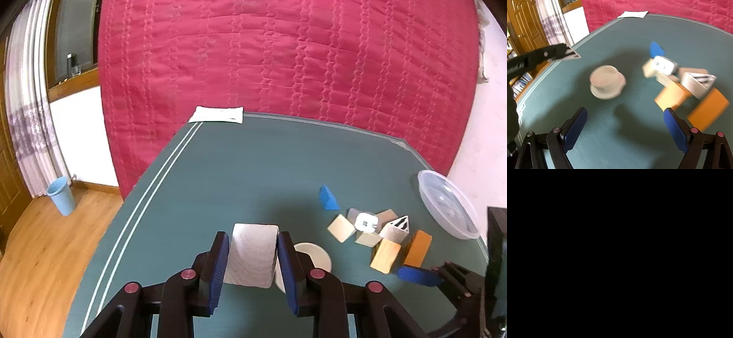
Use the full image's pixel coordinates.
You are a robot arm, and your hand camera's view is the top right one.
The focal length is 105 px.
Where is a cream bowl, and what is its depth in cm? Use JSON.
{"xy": [607, 81], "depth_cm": 16.3}
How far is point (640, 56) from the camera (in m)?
0.232
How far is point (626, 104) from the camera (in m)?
0.155
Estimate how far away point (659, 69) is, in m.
0.155
